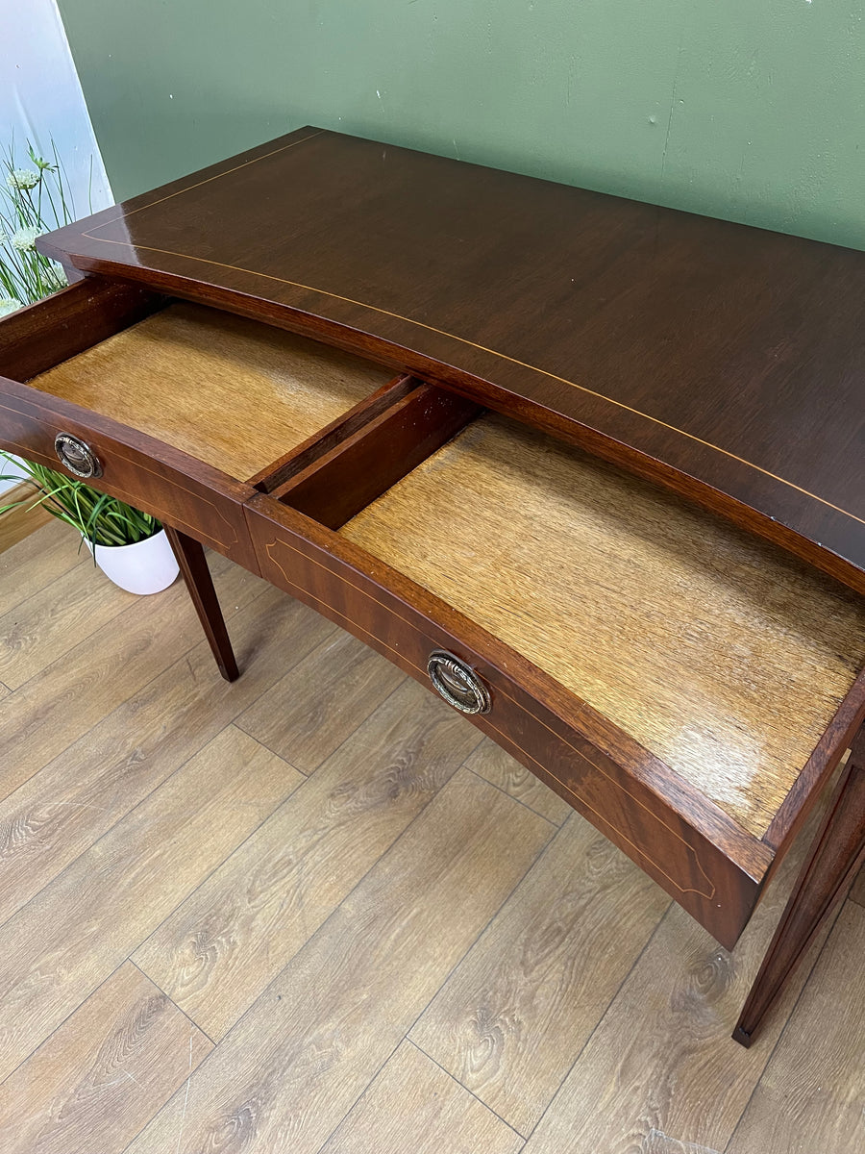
For this image, determine the depth of the white ceramic plant pot. A rough figure will do.
=> Close to 215 cm.
Tell me how far it is between the square table leg at pixel <204, 599> and the white ceramic plant pot at pixel <138, 564>. A rough figure will do.
=> Straight line: 29 cm.
Roughly how far is the spot at pixel <576, 886> from the spot at pixel <506, 891> in the actual scene? A rough figure will do.
=> Approximately 10 cm.
Depth of the square table leg at pixel <204, 599> from the viewer? A rough figure will do.
=> Looks like 192 cm.
The spot at pixel <200, 765> is how far from the camera? A rough figure will do.
=> 193 cm or so.
Tell me how far into the scene the spot at pixel <166, 737> sits, measured from the camera. A rough figure will do.
=> Estimated at 197 cm.
Distance of the spot at pixel <506, 891> from the lens? A rough figure will do.
=> I'd say 175 cm.
Need depth of the spot at pixel <576, 886> from the camera. A rough figure will do.
=> 175 cm.
